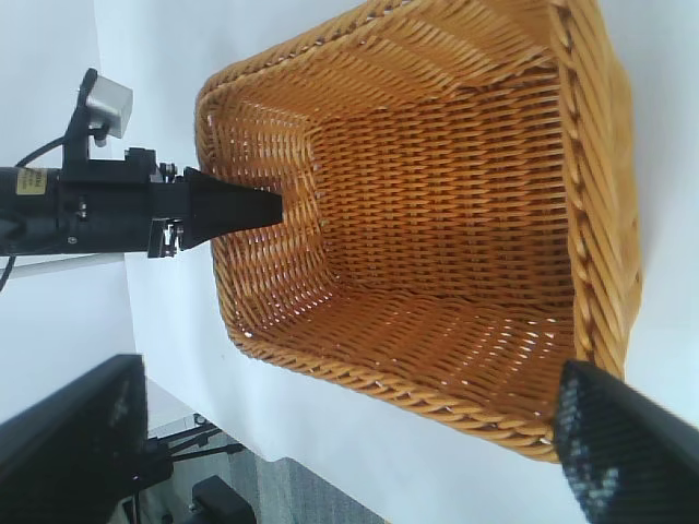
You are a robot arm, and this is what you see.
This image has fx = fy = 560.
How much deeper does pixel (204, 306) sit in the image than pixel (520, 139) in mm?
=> About 359 millimetres.
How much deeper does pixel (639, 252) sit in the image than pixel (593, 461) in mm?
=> About 150 millimetres.
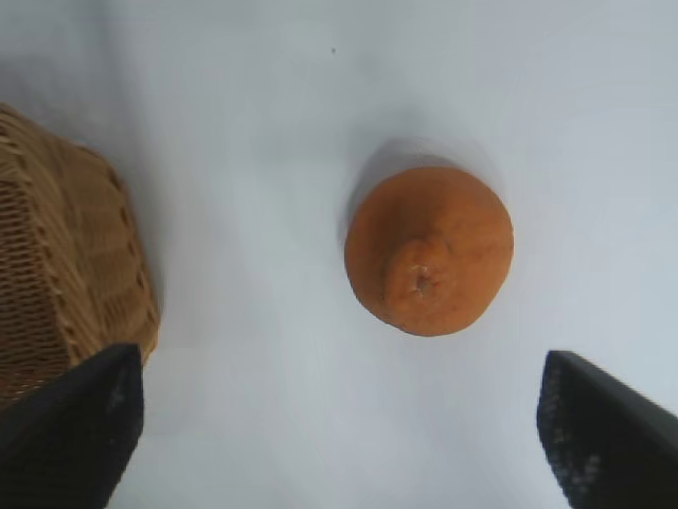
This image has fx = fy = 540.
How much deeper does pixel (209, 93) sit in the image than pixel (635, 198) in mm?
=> About 41 millimetres.
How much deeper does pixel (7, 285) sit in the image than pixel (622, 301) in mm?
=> About 85 millimetres.
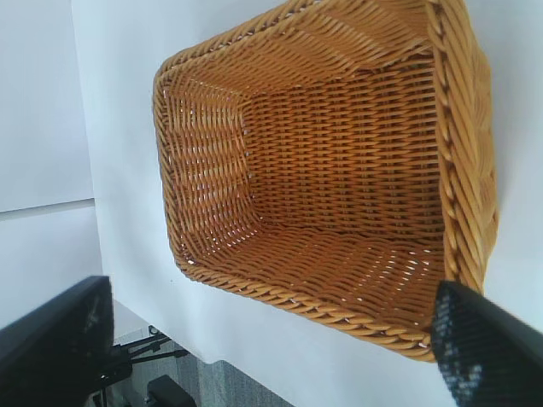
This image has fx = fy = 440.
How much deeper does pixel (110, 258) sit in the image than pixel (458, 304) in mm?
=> About 699 millimetres.
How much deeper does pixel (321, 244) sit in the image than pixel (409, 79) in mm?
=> About 60 millimetres.
